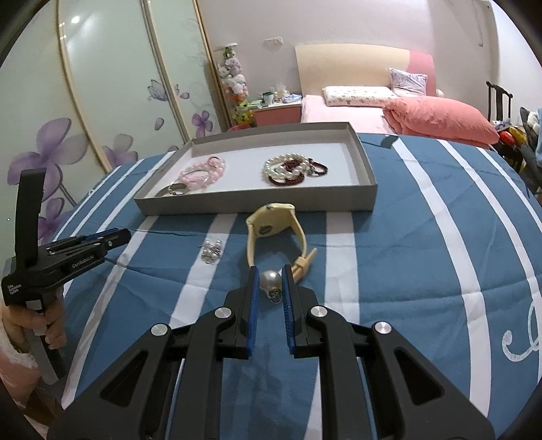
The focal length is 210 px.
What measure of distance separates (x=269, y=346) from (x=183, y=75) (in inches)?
75.83

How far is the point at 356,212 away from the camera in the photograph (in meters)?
0.21

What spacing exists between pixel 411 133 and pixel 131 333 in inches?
49.86

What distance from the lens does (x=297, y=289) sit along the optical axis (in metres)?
0.09

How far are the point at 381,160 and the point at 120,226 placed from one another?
1.422 feet

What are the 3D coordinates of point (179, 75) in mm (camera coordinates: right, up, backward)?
(-750, 1189, -1294)

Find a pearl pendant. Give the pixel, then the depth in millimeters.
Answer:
[270, 282], 118 millimeters

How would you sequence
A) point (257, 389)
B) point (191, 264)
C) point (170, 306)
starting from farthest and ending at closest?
point (191, 264), point (170, 306), point (257, 389)

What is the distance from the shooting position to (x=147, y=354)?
5.0cm

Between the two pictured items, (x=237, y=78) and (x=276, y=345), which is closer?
(x=276, y=345)

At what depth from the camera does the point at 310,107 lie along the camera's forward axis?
152.2cm

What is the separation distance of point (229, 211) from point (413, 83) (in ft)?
7.24

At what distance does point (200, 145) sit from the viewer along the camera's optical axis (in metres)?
0.41

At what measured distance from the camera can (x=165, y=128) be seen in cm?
128.2

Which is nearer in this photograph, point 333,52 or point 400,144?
point 400,144

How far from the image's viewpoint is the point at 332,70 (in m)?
1.58

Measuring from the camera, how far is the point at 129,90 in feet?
2.94

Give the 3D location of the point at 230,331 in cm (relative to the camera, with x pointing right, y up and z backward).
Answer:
(-1.5, -4.1, -6.8)
